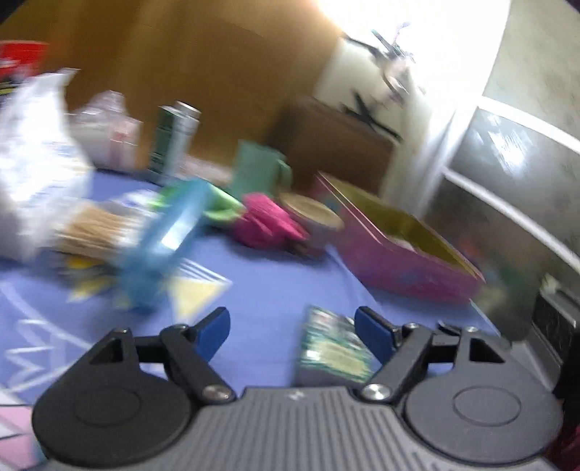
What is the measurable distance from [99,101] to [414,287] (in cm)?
57.2

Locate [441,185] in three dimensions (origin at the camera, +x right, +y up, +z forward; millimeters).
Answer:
(441, 185, 712)

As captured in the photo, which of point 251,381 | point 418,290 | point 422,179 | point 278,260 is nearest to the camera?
point 251,381

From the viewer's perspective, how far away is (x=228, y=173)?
1.649 feet

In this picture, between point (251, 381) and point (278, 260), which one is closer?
point (251, 381)

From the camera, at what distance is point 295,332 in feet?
0.703

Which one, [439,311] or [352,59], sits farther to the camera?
[352,59]

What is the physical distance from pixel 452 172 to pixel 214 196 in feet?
2.327

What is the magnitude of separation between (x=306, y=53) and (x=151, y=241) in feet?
1.610

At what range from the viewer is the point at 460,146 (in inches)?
25.77

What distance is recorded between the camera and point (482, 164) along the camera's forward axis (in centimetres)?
59.9

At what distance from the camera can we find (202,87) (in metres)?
0.402

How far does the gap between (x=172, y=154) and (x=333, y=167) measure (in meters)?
0.366

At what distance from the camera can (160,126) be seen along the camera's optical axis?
0.333m

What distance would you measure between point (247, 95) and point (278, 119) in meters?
0.084

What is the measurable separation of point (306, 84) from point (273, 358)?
51.4 centimetres

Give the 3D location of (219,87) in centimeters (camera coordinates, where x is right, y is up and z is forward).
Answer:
(-14.1, 29.3, 41.7)

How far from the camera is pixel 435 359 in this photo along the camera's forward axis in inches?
3.34

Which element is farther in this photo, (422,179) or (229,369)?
(422,179)

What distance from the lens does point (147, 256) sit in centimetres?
14.7

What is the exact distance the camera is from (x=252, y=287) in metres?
0.244

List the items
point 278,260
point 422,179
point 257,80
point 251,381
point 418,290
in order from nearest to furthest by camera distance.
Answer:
point 251,381, point 278,260, point 418,290, point 257,80, point 422,179

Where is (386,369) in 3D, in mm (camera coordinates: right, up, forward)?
(26, -35, 67)
